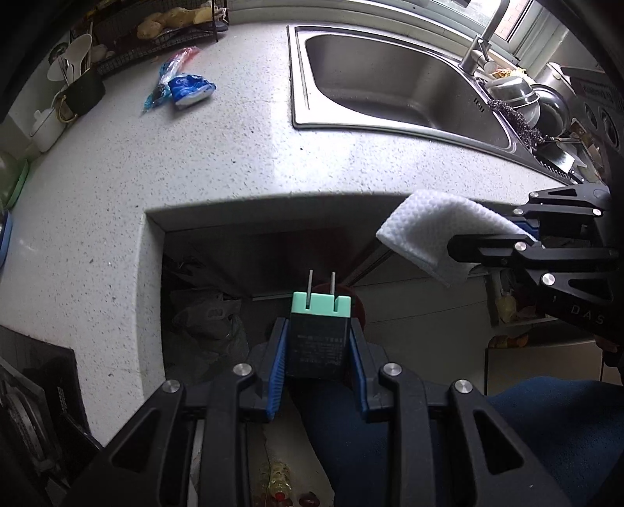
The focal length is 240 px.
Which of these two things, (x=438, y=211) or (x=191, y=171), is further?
(x=191, y=171)

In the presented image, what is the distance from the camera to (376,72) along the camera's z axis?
0.45 metres

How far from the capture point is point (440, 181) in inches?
8.89

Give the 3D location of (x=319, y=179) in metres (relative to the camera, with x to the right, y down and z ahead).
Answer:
(0.005, -0.075, 0.208)

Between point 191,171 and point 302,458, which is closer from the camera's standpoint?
point 191,171

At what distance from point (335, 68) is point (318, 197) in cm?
46.9

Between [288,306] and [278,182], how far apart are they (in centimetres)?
73.8

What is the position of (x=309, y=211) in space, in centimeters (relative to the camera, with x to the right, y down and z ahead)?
(-0.4, -5.1, 23.7)

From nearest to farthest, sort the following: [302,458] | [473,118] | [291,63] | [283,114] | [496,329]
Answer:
1. [283,114]
2. [291,63]
3. [473,118]
4. [302,458]
5. [496,329]

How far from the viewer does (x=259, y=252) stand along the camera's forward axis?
0.40 meters

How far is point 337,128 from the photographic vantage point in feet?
0.76

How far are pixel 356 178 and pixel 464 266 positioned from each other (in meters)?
0.13

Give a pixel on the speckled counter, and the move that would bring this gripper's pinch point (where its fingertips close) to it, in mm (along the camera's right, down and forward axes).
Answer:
(194,164), offset (-120, -133, 72)

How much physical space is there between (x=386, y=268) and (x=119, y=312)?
68.3 cm

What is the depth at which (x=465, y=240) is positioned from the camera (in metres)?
0.12

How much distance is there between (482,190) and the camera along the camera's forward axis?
23.4 centimetres

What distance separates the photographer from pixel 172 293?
1.749 feet

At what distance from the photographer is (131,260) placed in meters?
0.17

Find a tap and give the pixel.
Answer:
(484,35)

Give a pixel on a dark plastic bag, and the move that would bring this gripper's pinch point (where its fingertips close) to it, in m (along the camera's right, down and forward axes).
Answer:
(210, 332), offset (-0.303, 0.171, 0.499)
